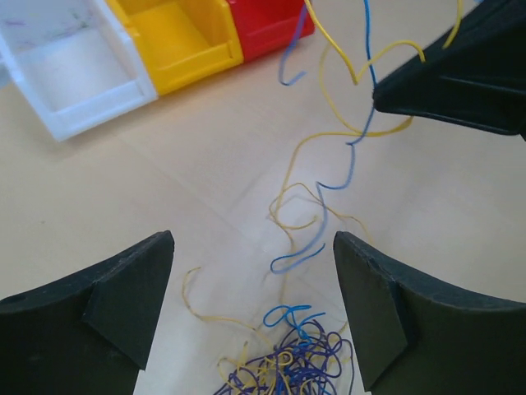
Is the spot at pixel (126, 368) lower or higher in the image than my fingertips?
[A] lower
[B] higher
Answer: [A]
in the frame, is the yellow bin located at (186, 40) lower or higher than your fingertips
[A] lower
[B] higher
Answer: [B]
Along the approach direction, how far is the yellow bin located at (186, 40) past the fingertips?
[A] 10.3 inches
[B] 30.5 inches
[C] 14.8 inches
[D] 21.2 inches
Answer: [C]
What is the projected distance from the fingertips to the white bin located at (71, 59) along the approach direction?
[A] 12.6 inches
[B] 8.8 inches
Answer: [A]
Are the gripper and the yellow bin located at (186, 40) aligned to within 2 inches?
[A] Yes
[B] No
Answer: [B]
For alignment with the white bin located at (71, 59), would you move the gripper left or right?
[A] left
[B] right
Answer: [A]
